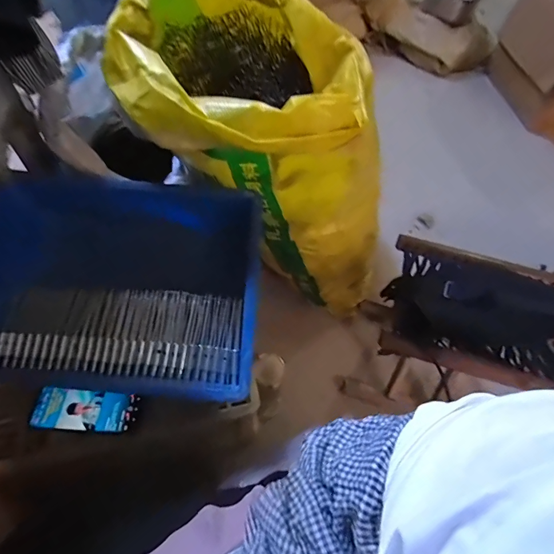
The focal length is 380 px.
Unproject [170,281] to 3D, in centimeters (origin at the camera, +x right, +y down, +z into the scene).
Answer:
(-19.1, 0.8, 68.3)

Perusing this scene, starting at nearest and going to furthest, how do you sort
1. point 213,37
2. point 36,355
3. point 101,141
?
point 36,355
point 213,37
point 101,141

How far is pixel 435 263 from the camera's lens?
732 mm

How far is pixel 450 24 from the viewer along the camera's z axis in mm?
1708

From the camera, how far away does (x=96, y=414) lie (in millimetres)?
592

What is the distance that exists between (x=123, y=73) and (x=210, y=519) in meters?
0.532

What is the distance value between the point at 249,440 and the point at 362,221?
523 millimetres

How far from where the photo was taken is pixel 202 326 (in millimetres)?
591

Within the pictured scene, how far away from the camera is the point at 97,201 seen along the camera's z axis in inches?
25.30

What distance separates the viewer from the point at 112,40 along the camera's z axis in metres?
0.480

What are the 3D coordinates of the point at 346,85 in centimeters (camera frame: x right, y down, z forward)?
(9.6, -26.4, 52.6)

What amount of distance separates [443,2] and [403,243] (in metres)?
1.546

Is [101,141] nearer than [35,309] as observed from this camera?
No

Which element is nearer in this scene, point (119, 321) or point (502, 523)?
point (502, 523)

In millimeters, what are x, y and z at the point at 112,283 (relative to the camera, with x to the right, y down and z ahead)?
(-282, 11, 654)

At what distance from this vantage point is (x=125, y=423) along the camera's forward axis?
1.918ft

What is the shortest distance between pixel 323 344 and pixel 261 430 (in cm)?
25.7

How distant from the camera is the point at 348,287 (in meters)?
0.941

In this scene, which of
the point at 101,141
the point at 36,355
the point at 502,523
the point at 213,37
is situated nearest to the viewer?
the point at 502,523

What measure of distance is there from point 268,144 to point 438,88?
153.2 centimetres

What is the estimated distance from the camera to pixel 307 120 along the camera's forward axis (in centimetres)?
44.1

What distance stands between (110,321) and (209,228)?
21.1 cm

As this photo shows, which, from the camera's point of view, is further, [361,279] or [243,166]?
[361,279]
